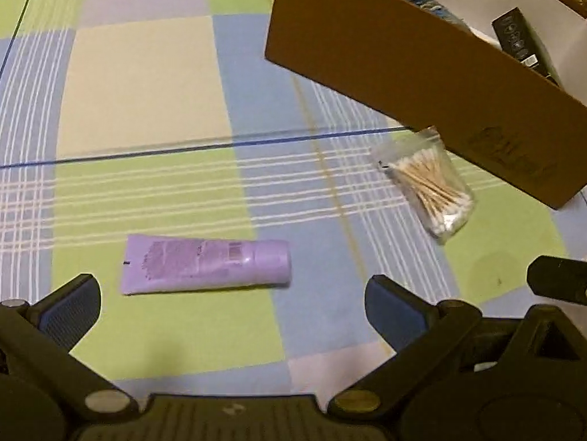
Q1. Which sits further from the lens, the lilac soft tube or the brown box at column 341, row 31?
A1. The brown box

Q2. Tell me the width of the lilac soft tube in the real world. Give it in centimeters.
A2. 3.2 centimetres

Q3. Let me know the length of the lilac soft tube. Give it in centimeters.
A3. 11.1 centimetres

